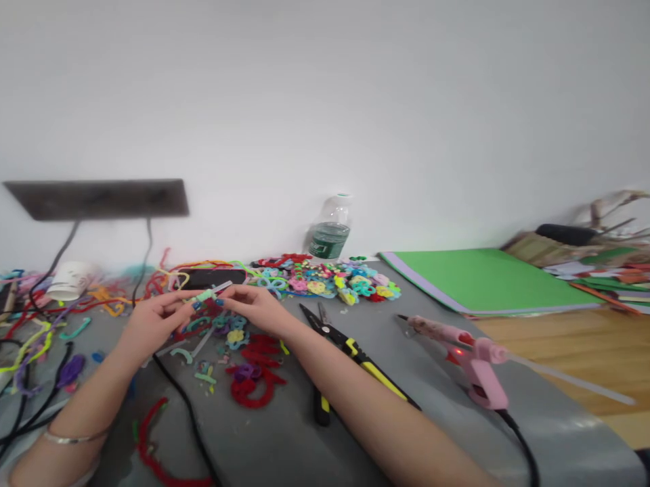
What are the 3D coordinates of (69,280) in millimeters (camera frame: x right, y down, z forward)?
(-438, 89, 239)

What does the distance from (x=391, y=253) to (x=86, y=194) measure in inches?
25.24

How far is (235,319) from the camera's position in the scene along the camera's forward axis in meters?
0.318

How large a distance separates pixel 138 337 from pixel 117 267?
26.3 centimetres

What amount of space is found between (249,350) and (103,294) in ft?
0.936

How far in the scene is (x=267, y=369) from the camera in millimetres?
272

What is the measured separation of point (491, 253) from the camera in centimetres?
78.3

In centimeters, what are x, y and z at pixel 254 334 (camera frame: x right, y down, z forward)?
(-10.2, 18.4, 30.6)

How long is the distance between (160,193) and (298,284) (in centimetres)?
31.8

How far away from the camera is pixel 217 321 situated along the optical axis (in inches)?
11.63

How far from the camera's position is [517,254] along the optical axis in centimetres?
75.8

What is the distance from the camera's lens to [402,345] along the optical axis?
38.7cm

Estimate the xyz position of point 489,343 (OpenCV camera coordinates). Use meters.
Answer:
(0.169, 0.149, 0.326)

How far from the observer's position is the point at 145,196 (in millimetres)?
254

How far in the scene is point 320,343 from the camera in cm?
27.7

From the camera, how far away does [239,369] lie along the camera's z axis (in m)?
0.248

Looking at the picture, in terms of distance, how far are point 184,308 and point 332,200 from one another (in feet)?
1.109
